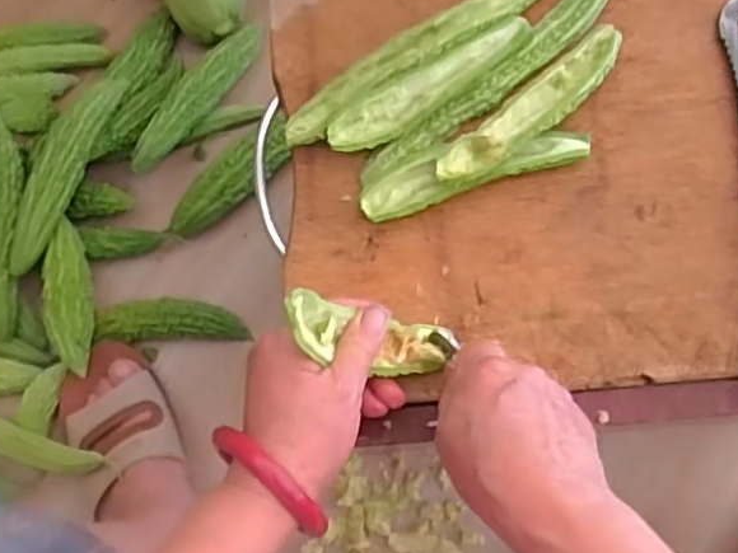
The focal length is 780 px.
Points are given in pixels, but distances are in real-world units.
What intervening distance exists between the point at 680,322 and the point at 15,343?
0.551m

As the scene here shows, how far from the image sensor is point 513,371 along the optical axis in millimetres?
388

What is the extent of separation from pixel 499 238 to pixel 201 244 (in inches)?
13.75

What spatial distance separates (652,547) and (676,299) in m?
0.165

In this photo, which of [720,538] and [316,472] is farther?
[720,538]

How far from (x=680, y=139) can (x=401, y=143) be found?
0.558 feet

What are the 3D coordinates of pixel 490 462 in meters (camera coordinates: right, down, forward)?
(0.055, 0.085, 0.356)

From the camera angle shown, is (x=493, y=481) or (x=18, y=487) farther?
(x=18, y=487)

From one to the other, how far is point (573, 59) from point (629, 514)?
0.273 metres

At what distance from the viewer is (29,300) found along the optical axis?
0.691m

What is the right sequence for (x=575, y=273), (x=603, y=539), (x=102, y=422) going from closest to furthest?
1. (x=603, y=539)
2. (x=575, y=273)
3. (x=102, y=422)

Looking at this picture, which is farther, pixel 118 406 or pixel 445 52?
pixel 118 406

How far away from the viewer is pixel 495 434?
14.31 inches

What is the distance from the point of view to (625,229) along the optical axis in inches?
18.28

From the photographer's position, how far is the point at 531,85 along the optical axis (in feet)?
1.559

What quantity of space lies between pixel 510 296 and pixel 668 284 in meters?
0.092

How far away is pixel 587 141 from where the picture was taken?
0.466 metres

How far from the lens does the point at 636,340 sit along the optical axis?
447 mm

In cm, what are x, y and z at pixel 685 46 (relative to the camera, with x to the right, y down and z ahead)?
(19.6, -14.3, 48.3)

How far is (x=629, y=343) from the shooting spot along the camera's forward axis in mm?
446

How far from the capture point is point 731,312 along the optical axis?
0.445m

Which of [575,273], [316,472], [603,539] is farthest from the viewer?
[575,273]

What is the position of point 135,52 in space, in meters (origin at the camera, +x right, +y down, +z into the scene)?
(-0.218, -0.209, 0.722)
